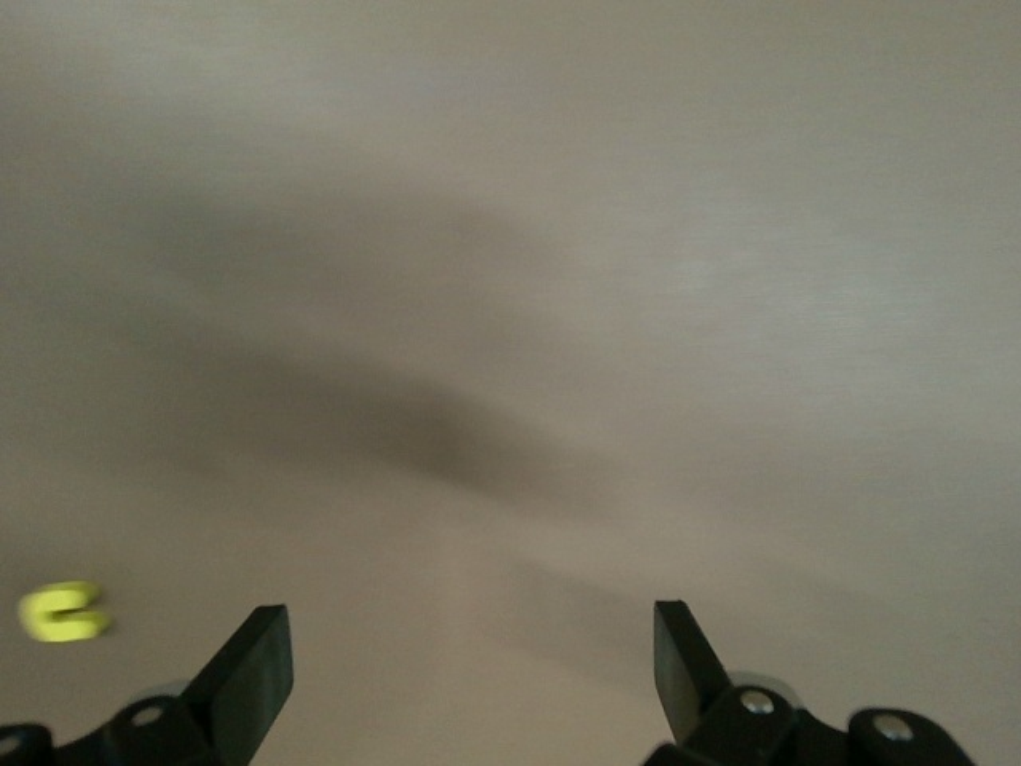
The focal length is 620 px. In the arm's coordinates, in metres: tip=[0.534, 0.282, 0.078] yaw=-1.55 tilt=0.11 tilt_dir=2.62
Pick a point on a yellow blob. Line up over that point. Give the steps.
Yellow blob: at (55, 615)
Where the gripper would land: (496, 495)
Offset right in the image: about -0.182 m
Offset up in the image: about -0.050 m
Image right, in the arm's axes = (cos(yaw), sin(yaw)) = (cos(-1.55), sin(-1.55)) = (0.021, -1.000)
Image up, in the arm's axes = (-sin(yaw), cos(yaw)) = (1.000, 0.021)
Move = offset right * image right + offset up * image up = -0.182 * (0.021, -1.000) + (-0.050) * (1.000, 0.021) = (-0.054, 0.181) m
Goal = tip + move = (0.534, 0.282) + (-0.054, 0.181) = (0.480, 0.463) m
Length of the move = sqrt((-0.054)^2 + 0.181^2) = 0.189 m
Already lined up (within 0.02 m)? 0.189 >= 0.02, so no
